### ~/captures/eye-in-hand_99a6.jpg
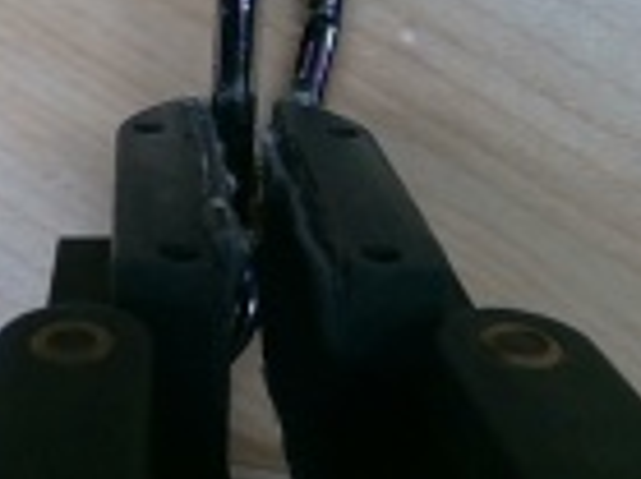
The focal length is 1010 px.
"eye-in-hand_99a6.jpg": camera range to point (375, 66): 11.7 cm
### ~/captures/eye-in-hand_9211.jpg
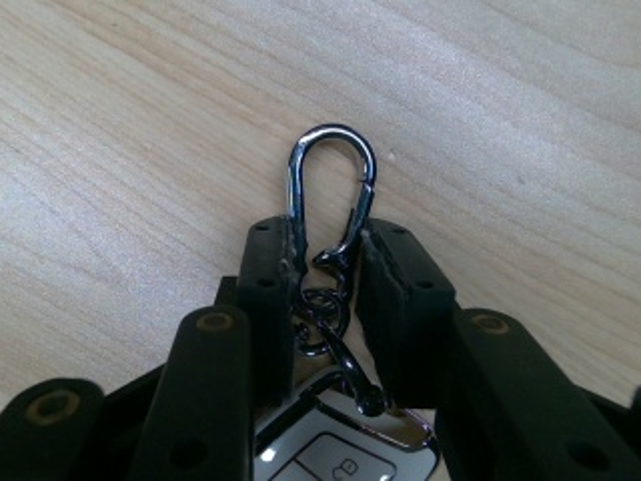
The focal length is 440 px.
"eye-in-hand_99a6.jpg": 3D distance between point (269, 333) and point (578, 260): 4.4 cm
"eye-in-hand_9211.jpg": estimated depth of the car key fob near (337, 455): 9.9 cm
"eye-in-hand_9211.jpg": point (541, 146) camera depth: 11.0 cm
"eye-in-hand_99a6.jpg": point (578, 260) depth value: 12.3 cm
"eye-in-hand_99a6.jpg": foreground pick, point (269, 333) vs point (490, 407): Point (490, 407)
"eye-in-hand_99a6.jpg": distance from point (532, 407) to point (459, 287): 1.3 cm
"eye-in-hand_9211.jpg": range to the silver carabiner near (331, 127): 10.4 cm
